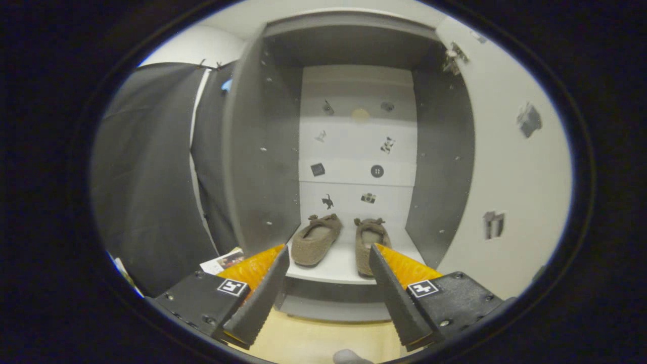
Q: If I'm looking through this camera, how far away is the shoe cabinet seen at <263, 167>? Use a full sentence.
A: The shoe cabinet seen at <263, 167> is at a depth of 29 centimeters.
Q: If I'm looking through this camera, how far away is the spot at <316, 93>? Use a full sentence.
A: The spot at <316, 93> is at a depth of 44 centimeters.
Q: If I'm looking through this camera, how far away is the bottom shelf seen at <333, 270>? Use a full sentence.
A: The bottom shelf seen at <333, 270> is at a depth of 31 centimeters.
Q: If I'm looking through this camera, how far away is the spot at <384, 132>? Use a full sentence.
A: The spot at <384, 132> is at a depth of 45 centimeters.
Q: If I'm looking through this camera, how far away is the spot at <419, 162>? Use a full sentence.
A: The spot at <419, 162> is at a depth of 42 centimeters.
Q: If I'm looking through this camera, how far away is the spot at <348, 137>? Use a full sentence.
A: The spot at <348, 137> is at a depth of 46 centimeters.
